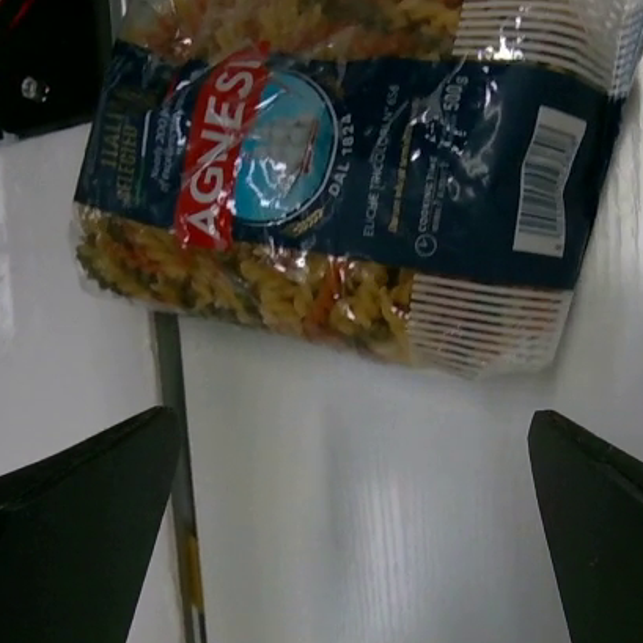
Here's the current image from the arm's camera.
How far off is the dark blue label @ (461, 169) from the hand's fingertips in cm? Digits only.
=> 8.1
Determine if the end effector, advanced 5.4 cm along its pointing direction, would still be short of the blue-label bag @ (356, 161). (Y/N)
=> Y
